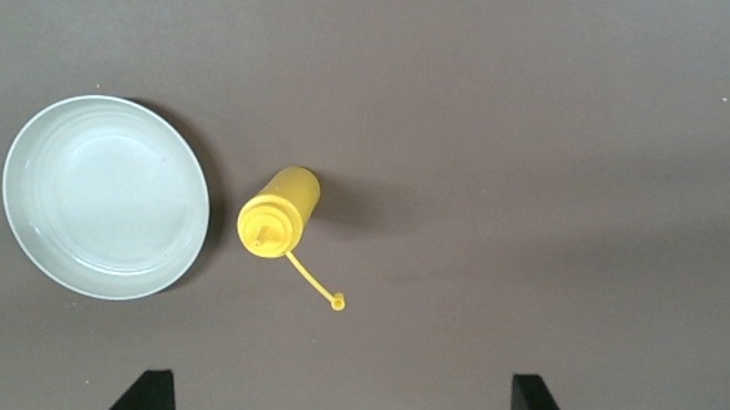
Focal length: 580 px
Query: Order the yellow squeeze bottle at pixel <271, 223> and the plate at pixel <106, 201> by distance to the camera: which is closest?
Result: yellow squeeze bottle
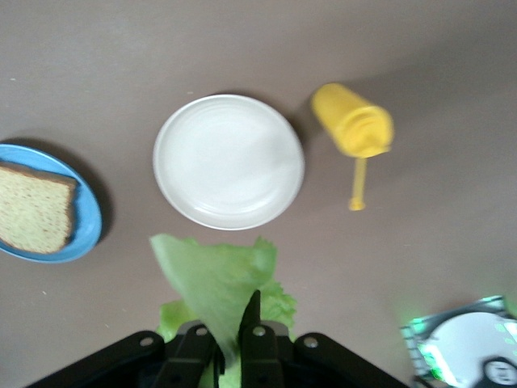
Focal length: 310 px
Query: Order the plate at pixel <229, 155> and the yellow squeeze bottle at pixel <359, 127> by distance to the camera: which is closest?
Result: yellow squeeze bottle
